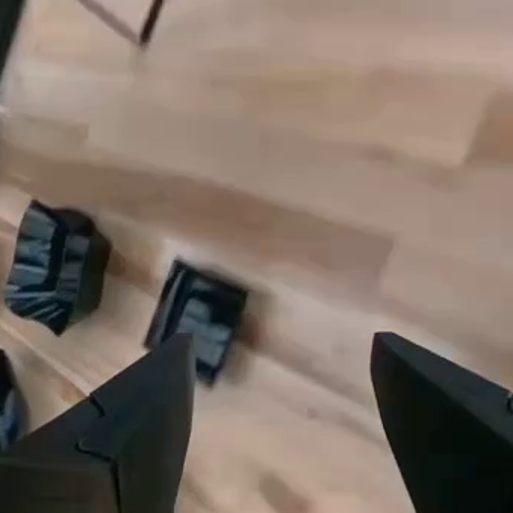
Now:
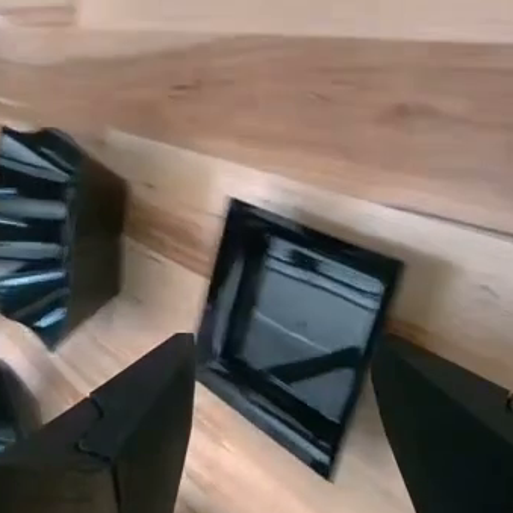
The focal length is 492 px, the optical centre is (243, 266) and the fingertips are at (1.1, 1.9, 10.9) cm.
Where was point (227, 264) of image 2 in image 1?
[171, 289]
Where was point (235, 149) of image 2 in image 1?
[179, 232]
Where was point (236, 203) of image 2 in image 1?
[178, 260]
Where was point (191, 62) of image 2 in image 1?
[161, 183]
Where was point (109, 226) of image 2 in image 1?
[100, 266]
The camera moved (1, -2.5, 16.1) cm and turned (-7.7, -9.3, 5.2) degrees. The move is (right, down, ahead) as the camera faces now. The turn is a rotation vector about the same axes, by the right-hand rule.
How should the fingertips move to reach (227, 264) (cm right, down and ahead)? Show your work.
In image 1: (171, 289)
Lens distortion: small
With the camera's turn undone = (171, 289) rotated by (7.7, 9.3, -5.2) degrees = (251, 226)
Disparity in y = 226 - 264 = -38 px
Pixels from centre = 226 - 266 = -40 px
Depth = (focal length * move down - pixels from centre * move ahead) / disparity = (492 * (-2.5) - (-40) * 16.1) / (-38) = (-1230 - (-644)) / (-38) = -586 / (-38) = 15.4 cm
Right of the camera = (x - centre x) * depth / focal length = (227 - 243) * 15.4 / 492 = -0.5 cm
Down from the camera = (y - centre y) * depth / focal length = (264 - 266) * 15.4 / 492 = -0.1 cm
From the fingertips = (right, down, depth) - fingertips = (-0.5, -0.1, 15.4) - (1.1, 1.9, 10.9) = (-1.6, -2.0, 4.5) cm
Between the fingers? no
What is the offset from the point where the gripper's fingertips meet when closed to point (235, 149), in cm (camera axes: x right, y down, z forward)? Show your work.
In image 1: (179, 232)
Lens distortion: small
With the camera's turn undone = (179, 232) rotated by (7.7, 9.3, -5.2) degrees = (253, 167)
Disparity in x = 253 - 235 = 18 px
Pixels from centre = 253 - 243 = 10 px
Depth = (focal length * move right - pixels from centre * move ahead) / disparity = (492 * 1 - 10 * 16.1) / 18 = (492 - 161) / 18 = 331 / 18 = 18.4 cm
Right of the camera = (x - centre x) * depth / focal length = (235 - 243) * 18.4 / 492 = -0.3 cm
Down from the camera = (y - centre y) * depth / focal length = (149 - 266) * 18.4 / 492 = -4.4 cm
From the fingertips = (right, down, depth) - fingertips = (-0.3, -4.4, 18.4) - (1.1, 1.9, 10.9) = (-1.4, -6.3, 7.5) cm
Between the fingers? no
